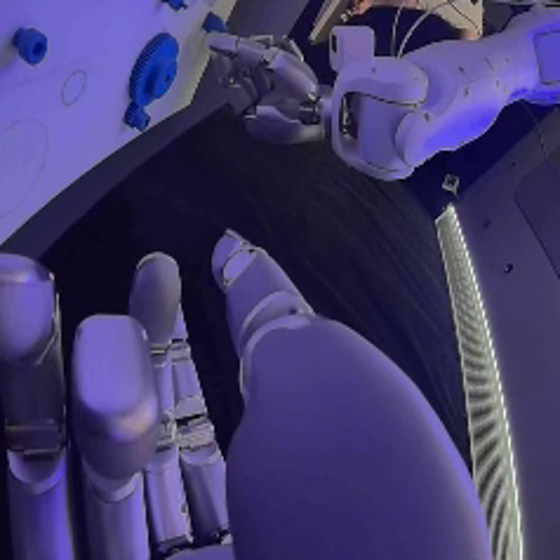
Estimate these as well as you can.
**Question:** Depth-wise, the surface at (201,88) or the surface at (229,12): which comes first?
**Answer:** the surface at (229,12)

**Question:** Depth-wise, the surface at (434,283) or the surface at (52,236): which comes first?
**Answer:** the surface at (52,236)

**Question:** Depth-wise, the surface at (74,116) or the surface at (182,36): which comes first?
**Answer:** the surface at (74,116)

**Question:** From the camera, how far is the surface at (62,114)?
**Answer:** 7.3 inches

**Question:** how far apart the surface at (182,36) and the surface at (434,283)
**Answer:** 80.6 inches

